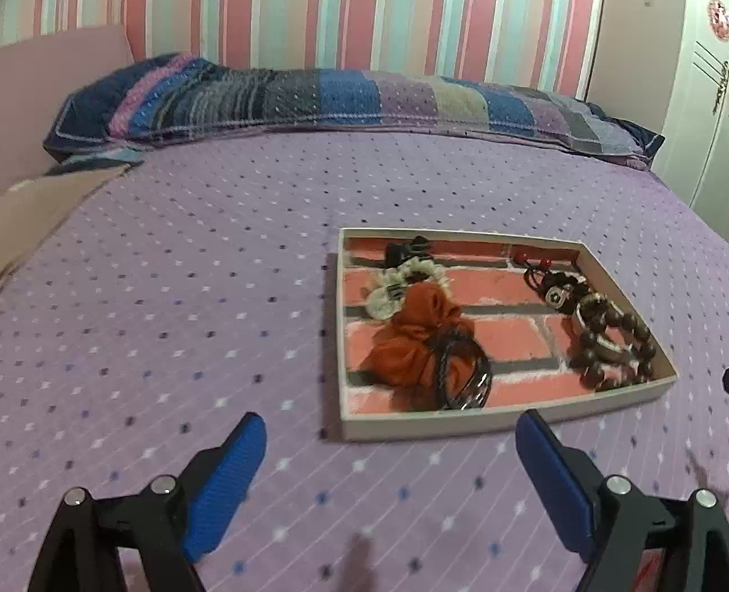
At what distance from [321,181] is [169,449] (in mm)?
491

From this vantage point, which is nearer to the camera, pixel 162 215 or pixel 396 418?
pixel 396 418

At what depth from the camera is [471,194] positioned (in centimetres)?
56.9

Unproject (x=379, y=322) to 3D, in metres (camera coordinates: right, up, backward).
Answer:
(0.014, -0.025, -0.326)

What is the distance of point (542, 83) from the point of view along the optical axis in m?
1.336

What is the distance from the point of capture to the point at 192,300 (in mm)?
344

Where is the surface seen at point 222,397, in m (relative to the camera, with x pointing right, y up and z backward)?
(-0.115, -0.079, -0.256)

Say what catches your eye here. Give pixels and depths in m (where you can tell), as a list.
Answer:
- cream scrunchie (400, 287)
- dark wooden bead bracelet (615, 352)
- orange scrunchie (417, 335): 0.275 m
- striped pillow (332, 102): 0.853 m
- white tray (445, 427): 0.226 m

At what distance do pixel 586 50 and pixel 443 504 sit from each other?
2.019 m

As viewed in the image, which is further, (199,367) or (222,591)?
(199,367)

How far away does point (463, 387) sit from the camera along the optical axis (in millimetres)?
256

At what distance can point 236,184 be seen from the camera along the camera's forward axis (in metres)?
0.579

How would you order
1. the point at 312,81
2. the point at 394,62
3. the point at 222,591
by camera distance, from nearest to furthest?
the point at 222,591 < the point at 312,81 < the point at 394,62

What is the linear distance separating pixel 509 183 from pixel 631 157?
857 mm

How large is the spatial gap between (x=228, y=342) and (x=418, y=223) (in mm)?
300

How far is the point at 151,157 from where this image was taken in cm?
75.1

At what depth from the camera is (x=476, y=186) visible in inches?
23.59

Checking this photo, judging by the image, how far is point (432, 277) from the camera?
0.342 meters
